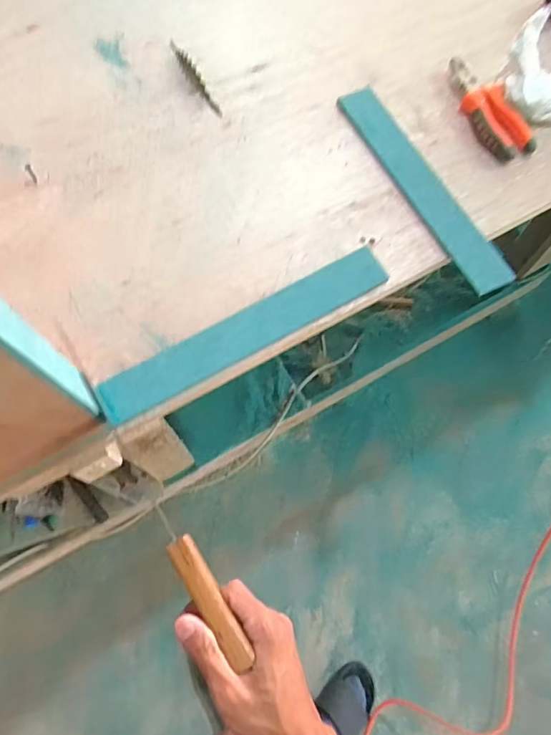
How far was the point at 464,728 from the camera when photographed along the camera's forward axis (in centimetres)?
107.6

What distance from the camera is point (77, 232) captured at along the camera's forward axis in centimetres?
62.3

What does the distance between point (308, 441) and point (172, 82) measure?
2.944ft

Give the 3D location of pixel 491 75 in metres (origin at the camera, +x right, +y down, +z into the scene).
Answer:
(0.297, -0.402, 0.689)

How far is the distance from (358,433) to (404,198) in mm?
810

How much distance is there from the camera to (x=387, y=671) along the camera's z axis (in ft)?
3.78

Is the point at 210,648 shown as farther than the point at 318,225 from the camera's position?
No

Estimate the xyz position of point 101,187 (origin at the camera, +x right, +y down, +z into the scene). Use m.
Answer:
(-0.225, -0.233, 0.647)

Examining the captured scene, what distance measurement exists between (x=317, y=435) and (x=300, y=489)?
149 mm

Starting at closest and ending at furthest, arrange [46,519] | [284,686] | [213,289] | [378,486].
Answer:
[284,686] → [213,289] → [46,519] → [378,486]

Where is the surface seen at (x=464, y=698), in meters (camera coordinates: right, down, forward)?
(0.419, 0.734, 1.112)

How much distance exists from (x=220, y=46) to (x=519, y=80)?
417 mm

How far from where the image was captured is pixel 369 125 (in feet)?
2.21

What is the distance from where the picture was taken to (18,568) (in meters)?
1.09

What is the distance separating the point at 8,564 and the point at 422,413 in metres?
1.06

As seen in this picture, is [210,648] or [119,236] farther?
[119,236]

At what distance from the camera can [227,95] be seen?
0.69 m

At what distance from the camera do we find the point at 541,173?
2.138 feet

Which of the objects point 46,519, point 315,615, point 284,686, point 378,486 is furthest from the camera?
point 378,486

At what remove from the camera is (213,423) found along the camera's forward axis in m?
1.13

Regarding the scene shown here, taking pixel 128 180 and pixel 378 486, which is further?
pixel 378 486

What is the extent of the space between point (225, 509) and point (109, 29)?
3.329 feet

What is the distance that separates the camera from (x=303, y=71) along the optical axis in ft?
2.34
